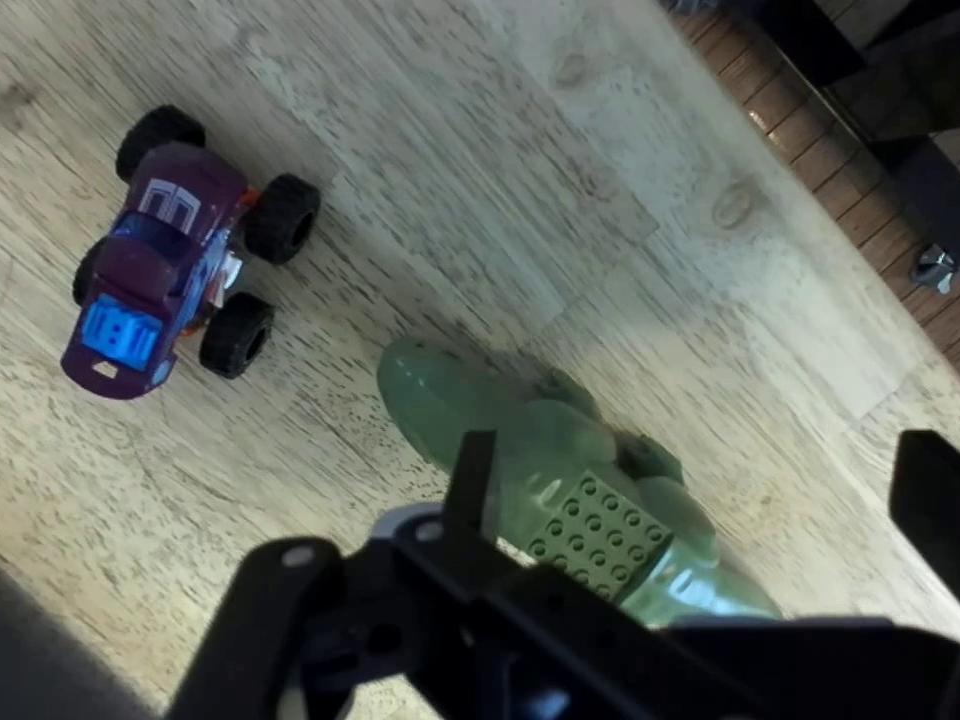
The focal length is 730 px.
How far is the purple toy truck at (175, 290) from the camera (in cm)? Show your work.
Actual span ≈ 7.3 cm
Opposite edges: (132, 399), (227, 160)
Span in the image = √((227 - 132)² + (399 - 160)²) = 257 px
Distance from the camera = focal length × actual span / span in the image = 730 × 7.3 / 257 = 20.7 cm
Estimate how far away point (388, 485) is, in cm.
26.1
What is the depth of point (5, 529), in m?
0.27
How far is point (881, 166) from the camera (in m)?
1.00
